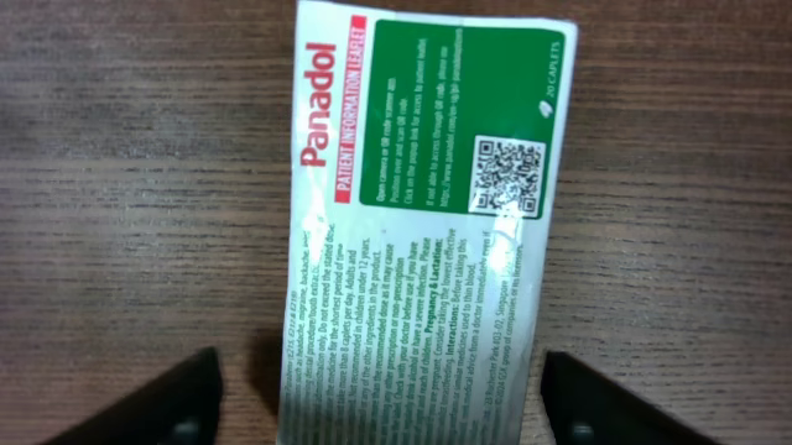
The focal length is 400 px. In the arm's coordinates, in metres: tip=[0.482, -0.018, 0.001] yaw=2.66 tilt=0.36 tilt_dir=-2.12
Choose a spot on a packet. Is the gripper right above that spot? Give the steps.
Packet: at (433, 92)
Spot straight below the gripper: (391, 368)
Error right in the picture ≈ 0.007 m
Error up in the picture ≈ 0.059 m
Picture right, in the arm's axes = (cos(yaw), sin(yaw)) = (cos(2.66), sin(2.66)) = (-0.886, 0.463)
Picture up, in the arm's axes = (-sin(yaw), cos(yaw)) = (-0.463, -0.886)
Move = error right · picture right + error up · picture up = 0.007 · (-0.886, 0.463) + 0.059 · (-0.463, -0.886) = (-0.034, -0.049) m
New position = tip + move = (0.482, -0.018) + (-0.034, -0.049) = (0.448, -0.067) m
Distance to move = √((-0.034)² + (-0.049)²) = 0.060 m
Lined up (within 0.02 m)? 0.060 ≥ 0.02, so no
